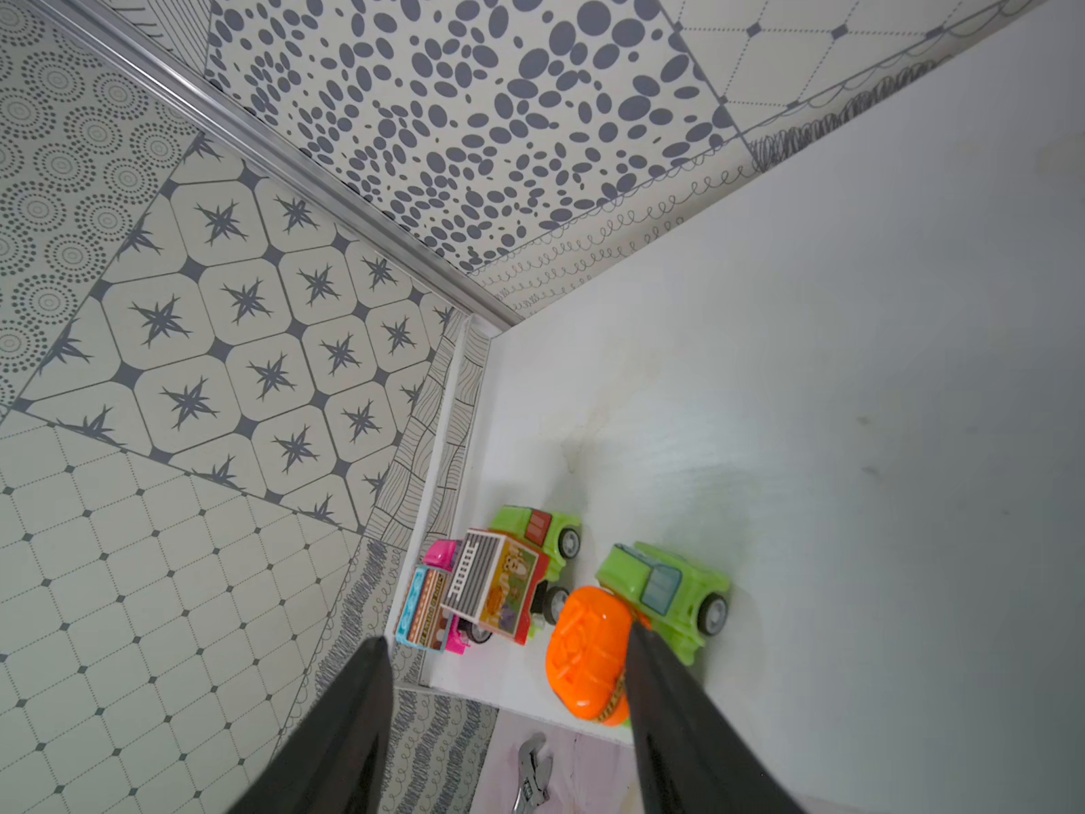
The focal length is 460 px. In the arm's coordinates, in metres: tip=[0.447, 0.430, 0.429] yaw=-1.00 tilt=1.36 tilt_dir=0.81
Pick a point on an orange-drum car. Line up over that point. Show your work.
Orange-drum car: pixel (592, 654)
Going straight down, the gripper lands at: (617, 696)
Error right in the image ~ -0.004 m
Error up in the image ~ 0.009 m
Image right, in the arm's axes = (cos(yaw), sin(yaw)) = (cos(-1.00), sin(-1.00)) = (0.540, -0.841)
Image up, in the arm's axes = (-sin(yaw), cos(yaw)) = (0.841, 0.540)
Move = error right * image right + error up * image up = -0.004 * (0.540, -0.841) + 0.009 * (0.841, 0.540) = (0.005, 0.008) m
Goal = tip + move = (0.447, 0.430) + (0.005, 0.008) = (0.452, 0.438) m
Length of the move = sqrt(0.005**2 + 0.008**2) = 0.009 m
Lined up to begin with (within 0.02 m)? 0.009 < 0.02, so yes
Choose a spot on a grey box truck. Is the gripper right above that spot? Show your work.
Grey box truck: pixel (493, 591)
Going straight down, the gripper lands at: (617, 696)
Error right in the image ~ -0.041 m
Error up in the image ~ 0.036 m
Image right, in the arm's axes = (cos(yaw), sin(yaw)) = (cos(-1.00), sin(-1.00)) = (0.540, -0.841)
Image up, in the arm's axes = (-sin(yaw), cos(yaw)) = (0.841, 0.540)
Move = error right * image right + error up * image up = -0.041 * (0.540, -0.841) + 0.036 * (0.841, 0.540) = (0.008, 0.054) m
Goal = tip + move = (0.447, 0.430) + (0.008, 0.054) = (0.455, 0.484) m
Length of the move = sqrt(0.008**2 + 0.054**2) = 0.055 m
Lined up (within 0.02 m)? 0.055 >= 0.02, so no
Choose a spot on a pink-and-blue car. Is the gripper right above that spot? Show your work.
Pink-and-blue car: pixel (426, 617)
Going straight down, the gripper lands at: (617, 696)
Error right in the image ~ -0.087 m
Error up in the image ~ 0.042 m
Image right, in the arm's axes = (cos(yaw), sin(yaw)) = (cos(-1.00), sin(-1.00)) = (0.540, -0.841)
Image up, in the arm's axes = (-sin(yaw), cos(yaw)) = (0.841, 0.540)
Move = error right * image right + error up * image up = -0.087 * (0.540, -0.841) + 0.042 * (0.841, 0.540) = (-0.012, 0.096) m
Goal = tip + move = (0.447, 0.430) + (-0.012, 0.096) = (0.435, 0.526) m
Length of the move = sqrt((-0.012)**2 + 0.096**2) = 0.097 m
Lined up (within 0.02 m)? 0.097 >= 0.02, so no
